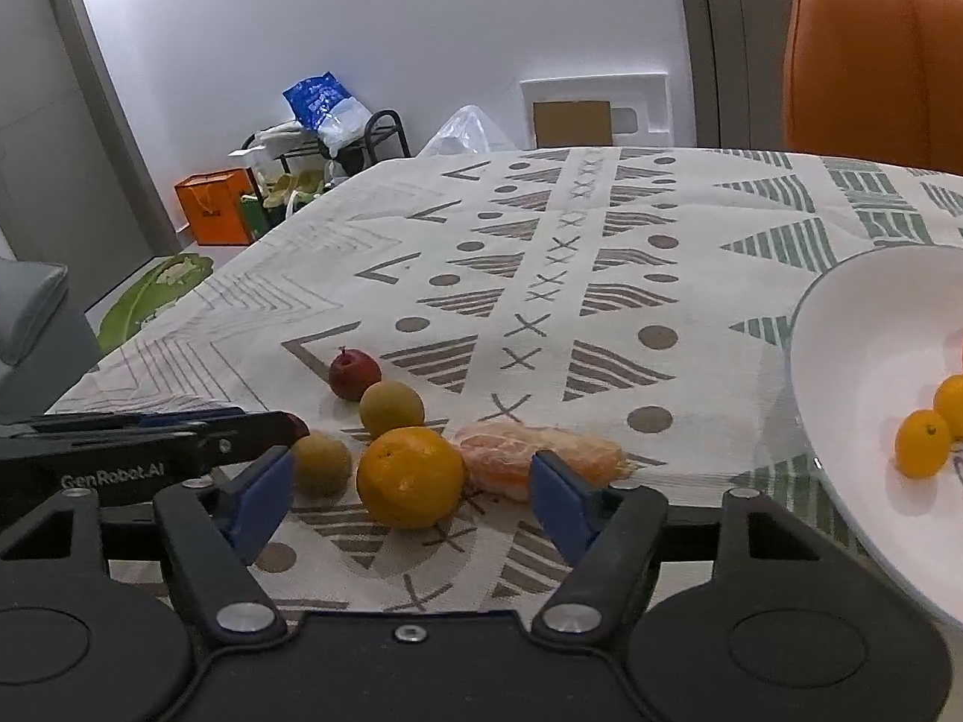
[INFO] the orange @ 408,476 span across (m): 0.038
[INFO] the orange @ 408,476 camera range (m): 0.182
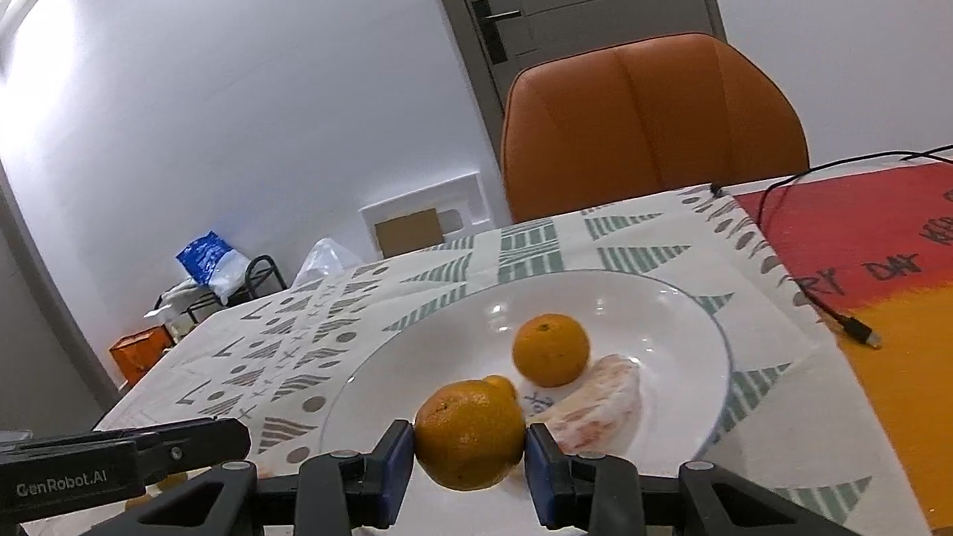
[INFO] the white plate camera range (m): 0.261
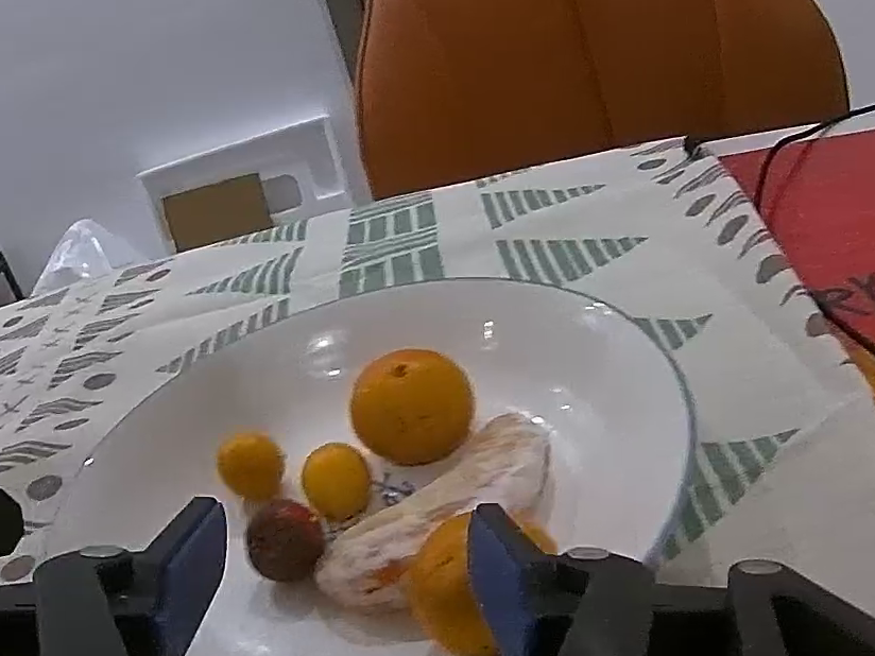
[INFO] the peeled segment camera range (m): 0.232
